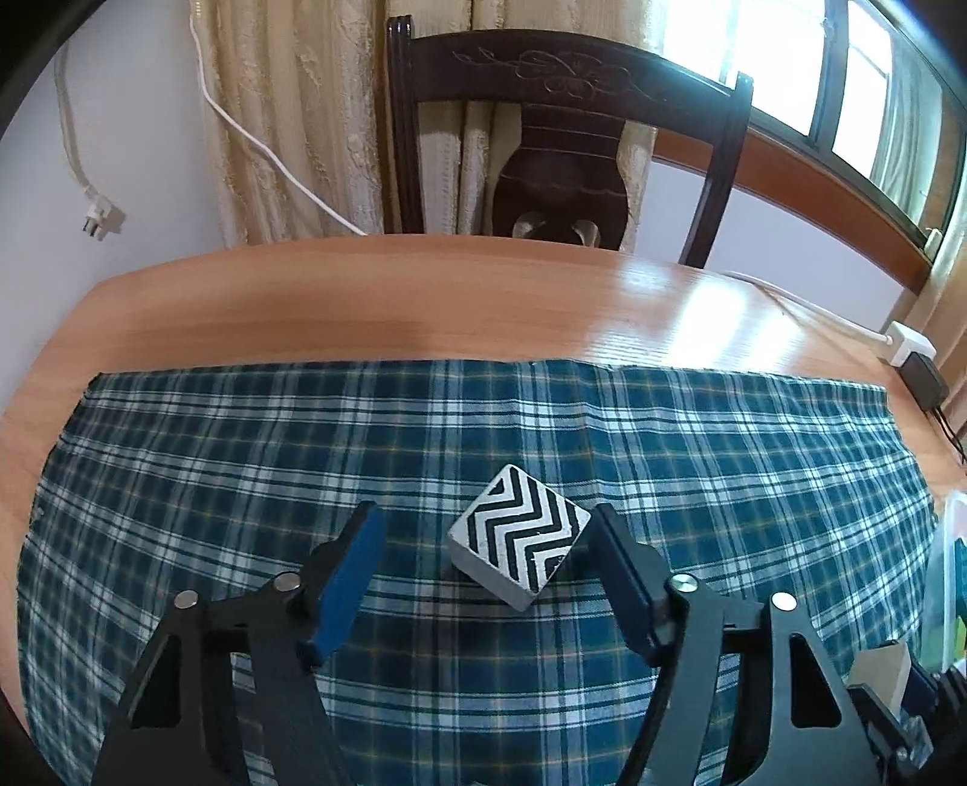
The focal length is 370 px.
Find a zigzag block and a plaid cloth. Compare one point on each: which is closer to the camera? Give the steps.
Zigzag block: pixel (520, 535), depth: about 10.1 cm
Plaid cloth: pixel (242, 460), depth: about 13.6 cm
Compare the depths: 10.1 < 13.6
Closer: zigzag block
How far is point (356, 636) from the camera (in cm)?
9.8
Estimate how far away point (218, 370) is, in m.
0.167
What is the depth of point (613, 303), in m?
0.223
